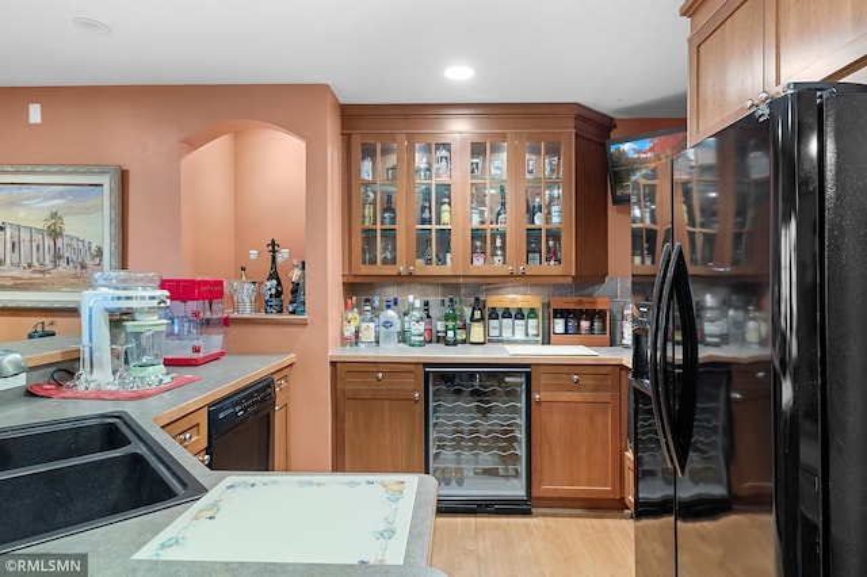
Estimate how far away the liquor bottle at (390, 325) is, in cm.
338.3
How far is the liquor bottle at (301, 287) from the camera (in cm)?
302.2
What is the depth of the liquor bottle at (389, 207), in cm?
330.7
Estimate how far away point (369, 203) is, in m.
3.312
